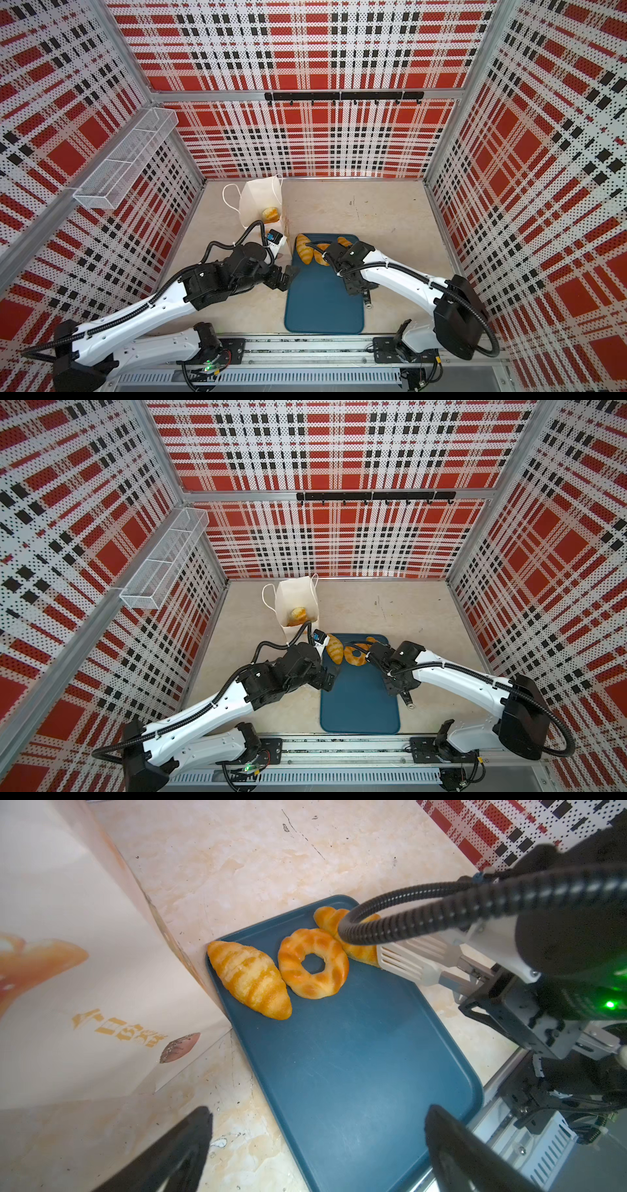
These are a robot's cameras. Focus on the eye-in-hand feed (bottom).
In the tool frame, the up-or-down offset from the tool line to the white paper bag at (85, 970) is 5 cm up.
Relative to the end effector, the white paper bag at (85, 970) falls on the left.
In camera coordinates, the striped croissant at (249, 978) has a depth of 27 cm.
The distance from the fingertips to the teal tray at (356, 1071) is 21 cm.
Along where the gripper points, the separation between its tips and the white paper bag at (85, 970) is 3 cm.
